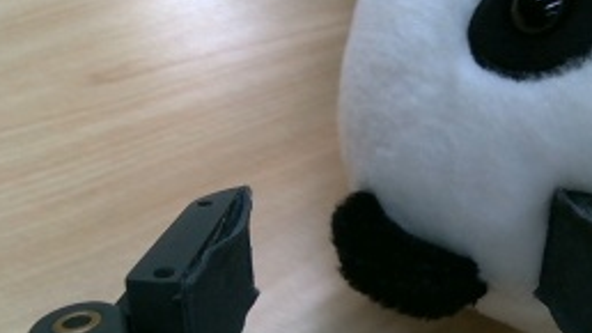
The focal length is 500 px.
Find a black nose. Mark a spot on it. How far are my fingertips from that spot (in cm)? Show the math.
Where the fingertips would meet: pixel (393, 224), depth ≈ 11.2 cm
Black nose: pixel (402, 269), depth ≈ 10.3 cm
Forward = object depth - fingertip depth = 10.3 - 11.2 = -0.9 cm
Right of the fingertips ≈ 0.1 cm
Down from the fingertips ≈ 0.9 cm
Total distance = √(forward² + right² + down²) = √((-0.9)² + 0.1² + 0.9²) = 1.3 cm
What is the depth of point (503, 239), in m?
0.10
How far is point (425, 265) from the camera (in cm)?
10.6
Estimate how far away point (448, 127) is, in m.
0.11
